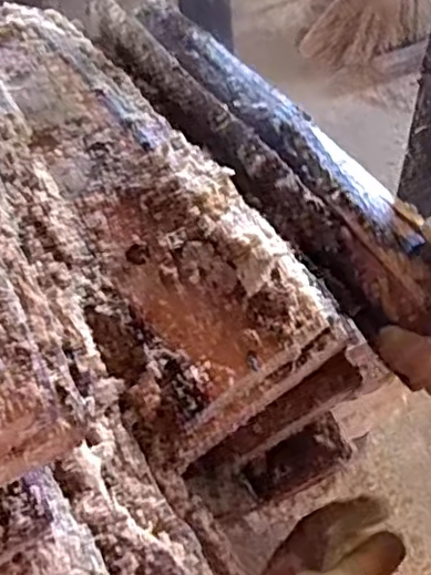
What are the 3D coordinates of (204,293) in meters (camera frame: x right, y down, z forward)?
(-0.007, 0.004, 0.460)

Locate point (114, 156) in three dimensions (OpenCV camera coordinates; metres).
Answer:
(-0.083, -0.108, 0.554)

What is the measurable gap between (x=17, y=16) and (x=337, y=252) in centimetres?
42.8

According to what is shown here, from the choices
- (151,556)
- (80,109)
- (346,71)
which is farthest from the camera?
(346,71)

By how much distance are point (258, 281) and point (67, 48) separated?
1.209ft

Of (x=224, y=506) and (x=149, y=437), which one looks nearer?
(x=149, y=437)

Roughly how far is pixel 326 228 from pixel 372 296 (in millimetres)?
69

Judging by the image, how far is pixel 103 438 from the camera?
1.348 feet

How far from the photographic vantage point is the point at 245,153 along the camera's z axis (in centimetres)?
59.2

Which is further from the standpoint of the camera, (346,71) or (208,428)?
(346,71)

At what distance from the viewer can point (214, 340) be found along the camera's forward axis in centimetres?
43.8

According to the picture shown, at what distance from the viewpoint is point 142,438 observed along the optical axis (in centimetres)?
43.1

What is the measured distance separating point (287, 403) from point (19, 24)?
0.472m

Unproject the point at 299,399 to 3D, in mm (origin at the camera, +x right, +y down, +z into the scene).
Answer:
(65, 86, 515)

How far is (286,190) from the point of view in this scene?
1.843 ft

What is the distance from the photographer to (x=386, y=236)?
0.500 m

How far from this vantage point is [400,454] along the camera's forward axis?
1.422 m

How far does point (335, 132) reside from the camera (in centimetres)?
201.7

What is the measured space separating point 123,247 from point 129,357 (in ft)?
0.289

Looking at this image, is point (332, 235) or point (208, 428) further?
point (332, 235)

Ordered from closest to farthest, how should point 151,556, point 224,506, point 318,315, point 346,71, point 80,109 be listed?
1. point 151,556
2. point 318,315
3. point 224,506
4. point 80,109
5. point 346,71

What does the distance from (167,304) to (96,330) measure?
2.06 inches

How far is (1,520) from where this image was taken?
0.328 m
